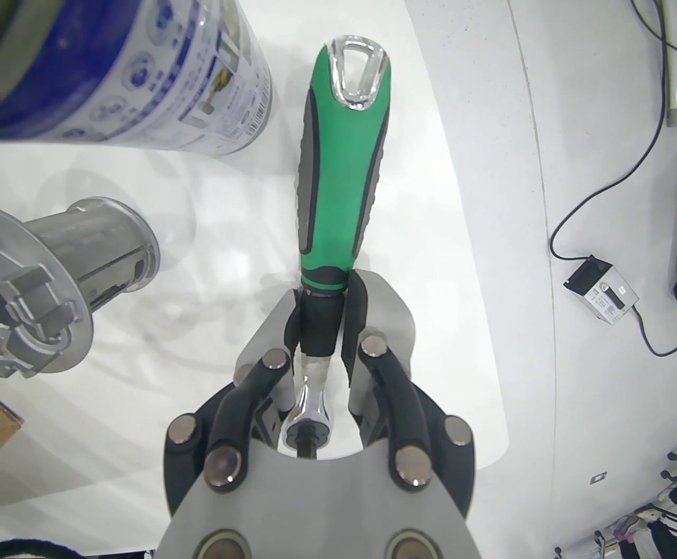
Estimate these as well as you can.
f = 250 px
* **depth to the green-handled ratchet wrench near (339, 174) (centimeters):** 9
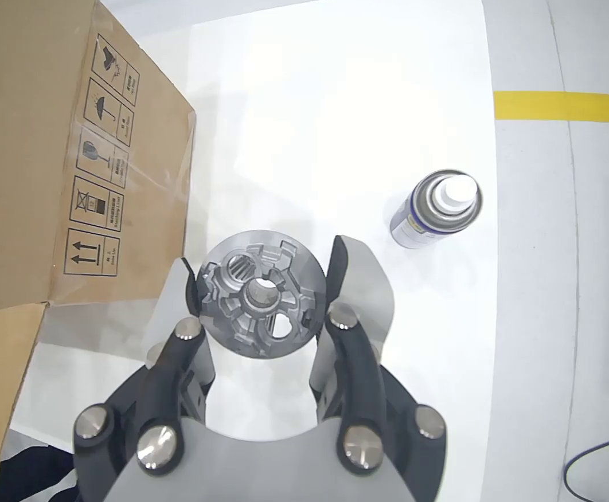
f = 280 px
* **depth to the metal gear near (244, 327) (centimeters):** 11
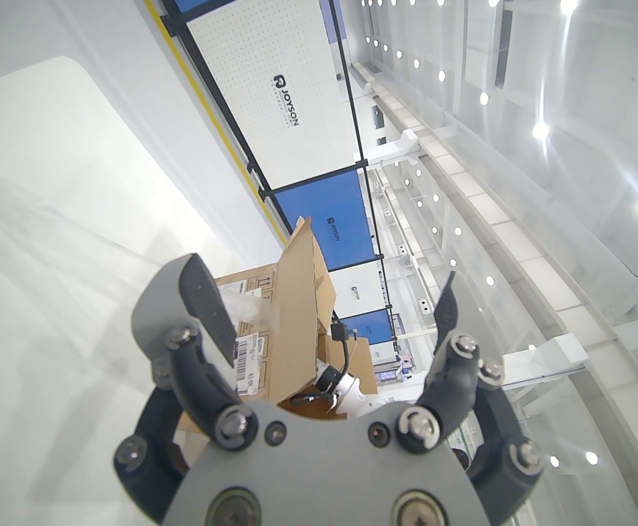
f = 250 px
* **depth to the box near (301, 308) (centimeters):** 30
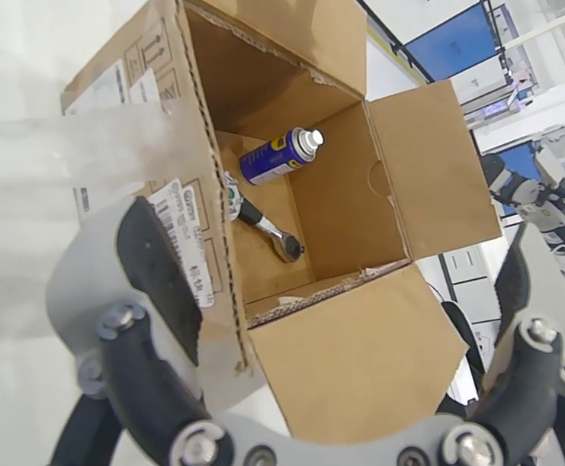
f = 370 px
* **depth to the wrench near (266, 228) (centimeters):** 48
